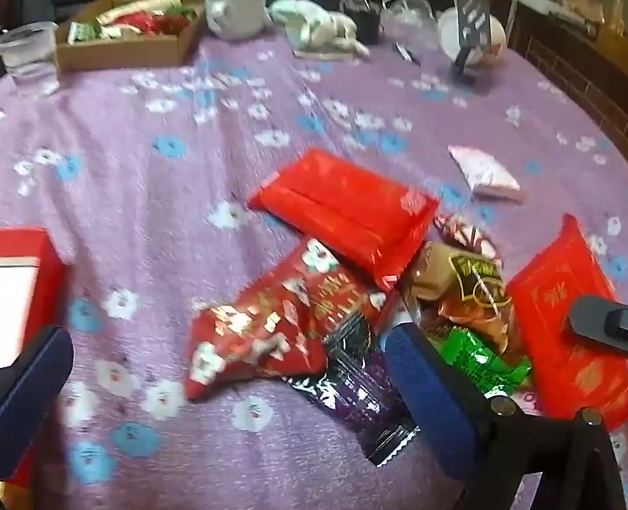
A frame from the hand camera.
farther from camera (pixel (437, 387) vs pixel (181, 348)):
pixel (181, 348)
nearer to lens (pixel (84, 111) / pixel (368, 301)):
pixel (368, 301)
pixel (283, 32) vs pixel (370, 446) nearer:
pixel (370, 446)
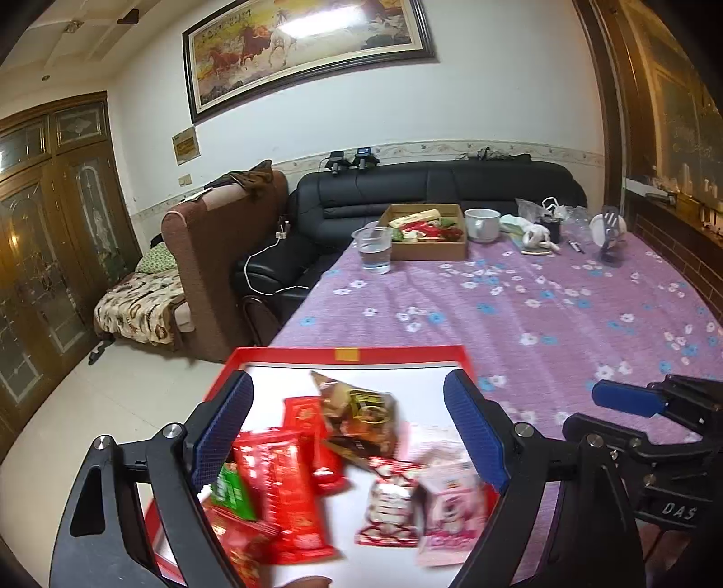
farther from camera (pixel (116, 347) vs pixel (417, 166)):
pixel (116, 347)
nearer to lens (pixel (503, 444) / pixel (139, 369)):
pixel (503, 444)
